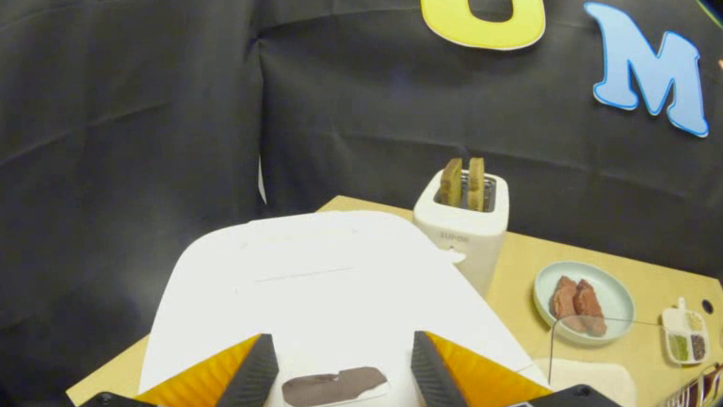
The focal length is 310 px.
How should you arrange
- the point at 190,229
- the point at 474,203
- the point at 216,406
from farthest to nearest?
the point at 190,229, the point at 474,203, the point at 216,406

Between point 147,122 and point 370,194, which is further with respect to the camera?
point 370,194

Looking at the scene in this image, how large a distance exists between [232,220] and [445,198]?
719 millimetres

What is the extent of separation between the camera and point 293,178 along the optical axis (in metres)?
1.00

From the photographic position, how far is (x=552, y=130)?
0.60 m

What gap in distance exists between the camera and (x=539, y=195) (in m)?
0.68

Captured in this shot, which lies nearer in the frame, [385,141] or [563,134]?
[563,134]

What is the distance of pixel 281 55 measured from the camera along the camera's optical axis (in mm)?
804

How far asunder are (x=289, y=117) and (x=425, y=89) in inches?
17.07

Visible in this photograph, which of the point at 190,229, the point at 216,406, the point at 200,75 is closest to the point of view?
the point at 216,406

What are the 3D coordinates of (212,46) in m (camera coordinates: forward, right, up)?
(0.686, -0.419, 0.527)

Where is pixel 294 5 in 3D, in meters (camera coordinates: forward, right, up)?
(0.708, -0.186, 0.686)

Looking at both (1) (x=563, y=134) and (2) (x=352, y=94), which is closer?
(1) (x=563, y=134)

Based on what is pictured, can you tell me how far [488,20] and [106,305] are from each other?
1.34 m

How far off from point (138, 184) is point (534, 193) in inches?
40.53

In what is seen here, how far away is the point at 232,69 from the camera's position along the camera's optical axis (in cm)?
77.0

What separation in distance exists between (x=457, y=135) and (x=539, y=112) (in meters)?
0.22

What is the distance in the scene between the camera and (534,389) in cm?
8.1

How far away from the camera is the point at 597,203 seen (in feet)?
1.98

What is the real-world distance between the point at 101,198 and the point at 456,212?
31.66 inches

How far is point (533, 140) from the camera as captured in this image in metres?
0.64

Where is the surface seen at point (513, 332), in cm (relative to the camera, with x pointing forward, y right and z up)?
(40.8, 25.5, -23.4)

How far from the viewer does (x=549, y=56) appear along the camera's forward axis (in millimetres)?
529
